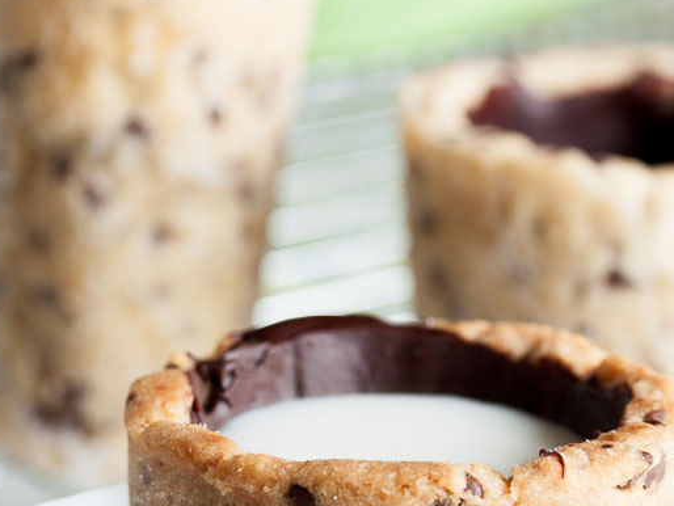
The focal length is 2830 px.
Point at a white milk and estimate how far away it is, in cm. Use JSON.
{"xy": [397, 429], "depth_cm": 28.8}
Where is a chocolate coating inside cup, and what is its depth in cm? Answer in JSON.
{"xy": [394, 371], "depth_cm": 29.9}
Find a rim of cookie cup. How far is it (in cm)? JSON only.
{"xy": [425, 480], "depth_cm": 26.1}
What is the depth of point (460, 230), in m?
0.363
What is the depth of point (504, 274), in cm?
36.1
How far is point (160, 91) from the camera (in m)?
0.364
